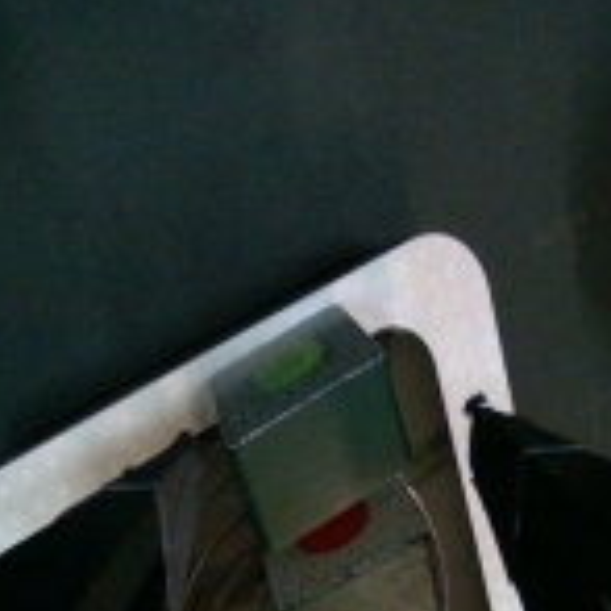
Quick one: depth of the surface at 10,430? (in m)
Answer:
about 0.198 m
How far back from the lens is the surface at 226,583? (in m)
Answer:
about 0.182 m
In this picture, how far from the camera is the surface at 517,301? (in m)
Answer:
about 0.230 m
